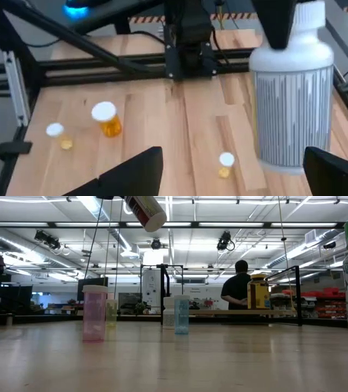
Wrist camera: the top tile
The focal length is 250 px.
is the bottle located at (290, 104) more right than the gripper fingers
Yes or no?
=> Yes
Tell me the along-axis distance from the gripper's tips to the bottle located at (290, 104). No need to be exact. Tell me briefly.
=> It's 8 cm.
